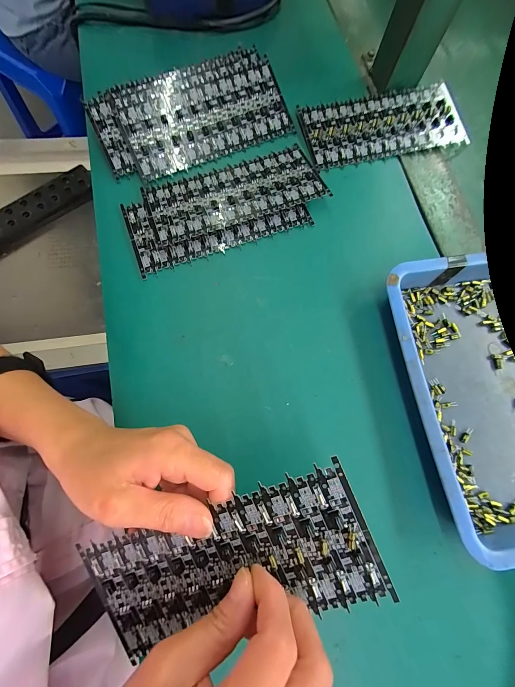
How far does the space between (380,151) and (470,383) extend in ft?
0.797

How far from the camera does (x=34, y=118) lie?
93.4 centimetres

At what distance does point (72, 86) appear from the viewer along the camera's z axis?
2.358 feet

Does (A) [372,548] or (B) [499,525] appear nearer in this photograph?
(A) [372,548]

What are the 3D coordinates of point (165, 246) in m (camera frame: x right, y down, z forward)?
(-0.083, -0.087, 0.258)

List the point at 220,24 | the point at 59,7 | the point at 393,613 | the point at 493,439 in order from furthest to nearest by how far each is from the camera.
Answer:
the point at 59,7, the point at 220,24, the point at 493,439, the point at 393,613

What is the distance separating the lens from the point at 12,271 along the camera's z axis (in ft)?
1.536

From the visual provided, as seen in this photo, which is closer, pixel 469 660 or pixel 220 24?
pixel 469 660

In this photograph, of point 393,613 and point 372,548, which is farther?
point 393,613

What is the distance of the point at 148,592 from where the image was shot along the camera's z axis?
0.558ft

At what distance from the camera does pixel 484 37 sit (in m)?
0.367

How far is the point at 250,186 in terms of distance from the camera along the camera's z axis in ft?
0.900

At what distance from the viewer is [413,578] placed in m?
0.201

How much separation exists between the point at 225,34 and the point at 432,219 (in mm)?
339

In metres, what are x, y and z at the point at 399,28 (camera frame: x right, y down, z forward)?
(0.139, -0.308, 0.282)

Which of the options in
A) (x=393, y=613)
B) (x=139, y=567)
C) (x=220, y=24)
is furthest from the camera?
(x=220, y=24)

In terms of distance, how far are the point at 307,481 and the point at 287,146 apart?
0.312 meters

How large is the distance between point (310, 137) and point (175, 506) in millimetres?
345

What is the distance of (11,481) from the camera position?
21.9cm

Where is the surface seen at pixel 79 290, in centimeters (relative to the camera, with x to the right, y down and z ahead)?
(-29.0, -8.6, 46.9)

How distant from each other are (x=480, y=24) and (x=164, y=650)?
0.662m

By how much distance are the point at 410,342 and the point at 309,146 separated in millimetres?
225

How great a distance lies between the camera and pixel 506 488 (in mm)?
214
